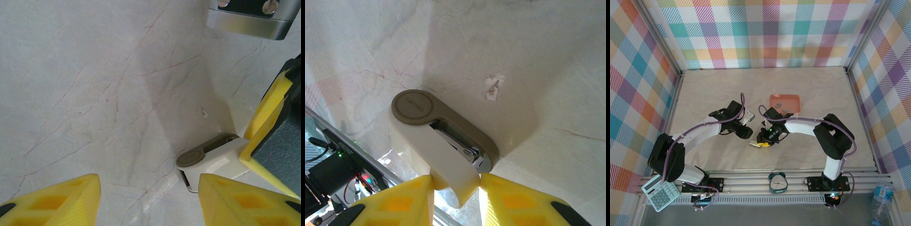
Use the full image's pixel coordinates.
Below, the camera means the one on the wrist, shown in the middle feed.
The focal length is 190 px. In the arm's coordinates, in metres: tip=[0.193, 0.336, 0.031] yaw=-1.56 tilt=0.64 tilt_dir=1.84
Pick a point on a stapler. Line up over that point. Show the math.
Stapler: at (418, 105)
Where the gripper would land: (456, 183)
Offset right in the image ≈ -0.036 m
Offset up in the image ≈ 0.026 m
Image right, in the arm's axes = (cos(yaw), sin(yaw)) = (cos(-1.56), sin(-1.56)) = (0.011, -1.000)
Image up, in the arm's axes = (-sin(yaw), cos(yaw)) = (1.000, 0.011)
Move = offset right * image right + offset up * image up = -0.036 * (0.011, -1.000) + 0.026 * (1.000, 0.011) = (0.026, 0.036) m
Target = tip + move = (0.193, 0.336) + (0.026, 0.036) = (0.219, 0.372) m
Distance to move = sqrt(0.026^2 + 0.036^2) = 0.044 m
Lined up before moving (within 0.02 m)? 0.044 >= 0.02, so no
